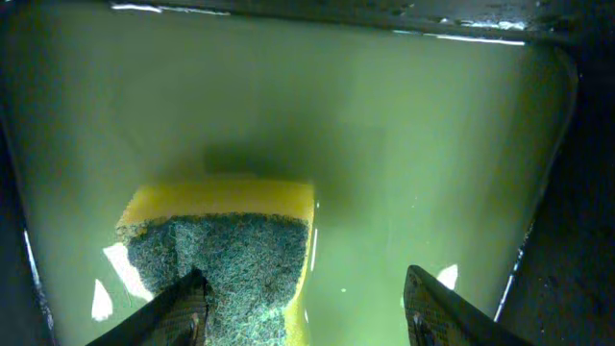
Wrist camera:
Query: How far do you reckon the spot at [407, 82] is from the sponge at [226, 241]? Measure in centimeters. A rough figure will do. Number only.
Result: 7
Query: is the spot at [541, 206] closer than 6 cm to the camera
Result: No.
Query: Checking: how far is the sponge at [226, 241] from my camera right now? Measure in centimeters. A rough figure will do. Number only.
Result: 9
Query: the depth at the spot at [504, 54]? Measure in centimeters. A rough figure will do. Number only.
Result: 9
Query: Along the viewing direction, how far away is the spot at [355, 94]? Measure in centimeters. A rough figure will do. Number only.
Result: 9
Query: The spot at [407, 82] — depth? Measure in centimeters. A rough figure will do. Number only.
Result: 9
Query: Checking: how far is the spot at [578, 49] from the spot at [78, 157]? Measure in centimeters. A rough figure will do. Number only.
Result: 15
